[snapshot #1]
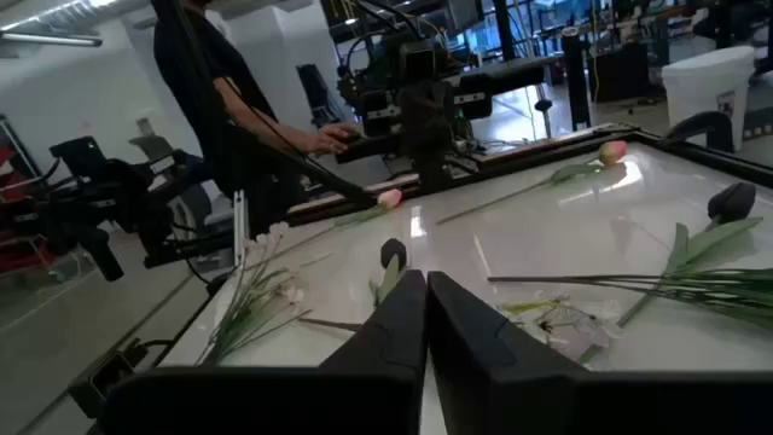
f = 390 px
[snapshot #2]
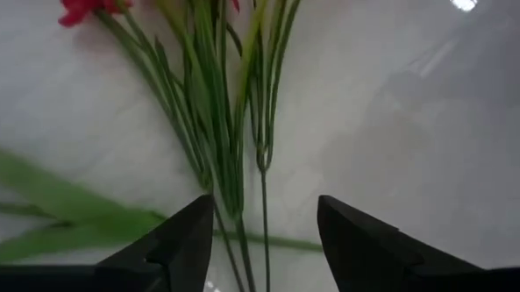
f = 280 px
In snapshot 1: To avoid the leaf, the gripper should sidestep left.
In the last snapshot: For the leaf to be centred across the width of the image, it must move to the right.
